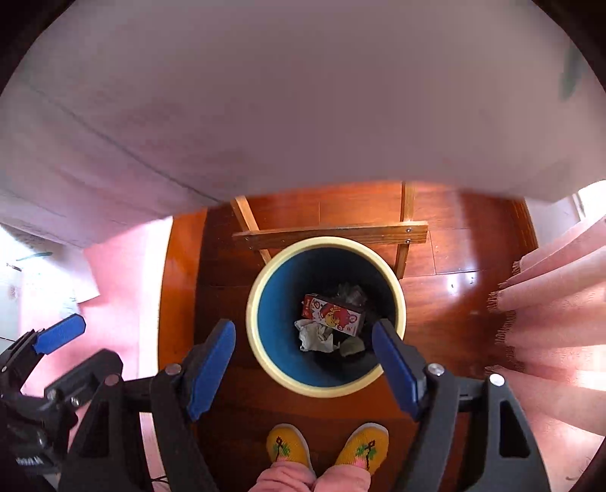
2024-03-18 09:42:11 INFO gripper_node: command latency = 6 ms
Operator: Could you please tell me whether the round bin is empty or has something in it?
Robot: It has some trash in it.
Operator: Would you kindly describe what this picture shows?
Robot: A top-down view from a gripper shows a round bin with some rubbish in it on a wooden floor, with a person's feet in yellow slippers below and pink fabric to the side.
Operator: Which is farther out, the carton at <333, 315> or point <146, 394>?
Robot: carton at <333, 315>
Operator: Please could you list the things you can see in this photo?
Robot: A round bin, crumpled rubbish, a red box, yellow slippers, pink curtain-like fabric, a wooden frame, a wooden floor and black and blue gripper jaws.
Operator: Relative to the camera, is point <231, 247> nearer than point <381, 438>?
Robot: nope
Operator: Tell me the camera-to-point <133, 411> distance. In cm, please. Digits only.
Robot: 5.6
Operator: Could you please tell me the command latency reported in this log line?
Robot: 6 ms
